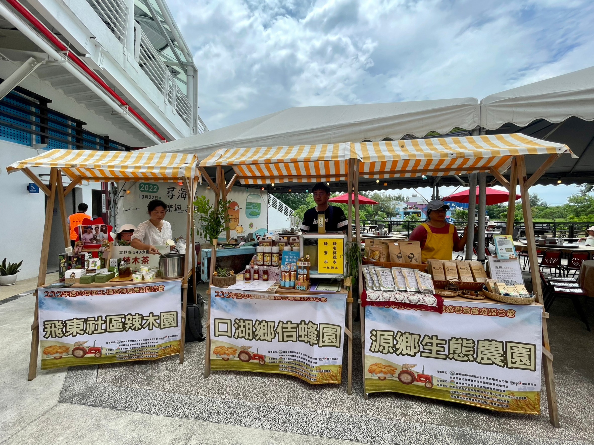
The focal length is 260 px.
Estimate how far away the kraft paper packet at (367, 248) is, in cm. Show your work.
Opposite edges: (368, 238), (368, 259)
Actual size ≈ 24.6 cm
Size in pixels = 259 − 238 = 21 px
Distance = focal length × actual size ÷ size in pixels = 260 × 24.6 ÷ 21 = 304.6 cm
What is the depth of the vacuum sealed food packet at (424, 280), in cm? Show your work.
Opposite edges: (415, 270), (435, 292)
Actual size ≈ 27.2 cm
Size in pixels = √((435 − 415)² + (292 − 270)²) = 30 px
Distance = focal length × actual size ÷ size in pixels = 260 × 27.2 ÷ 30 = 235.7 cm
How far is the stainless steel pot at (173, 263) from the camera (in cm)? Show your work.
Opposite edges: (171, 251), (171, 278)
Actual size ≈ 29.7 cm
Size in pixels = 278 − 251 = 27 px
Distance = focal length × actual size ÷ size in pixels = 260 × 29.7 ÷ 27 = 286.0 cm
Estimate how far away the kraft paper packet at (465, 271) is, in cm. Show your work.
Opposite edges: (461, 260), (467, 282)
Actual size ≈ 20.8 cm
Size in pixels = √((467 − 461)² + (282 − 260)²) = 23 px
Distance = focal length × actual size ÷ size in pixels = 260 × 20.8 ÷ 23 = 235.1 cm
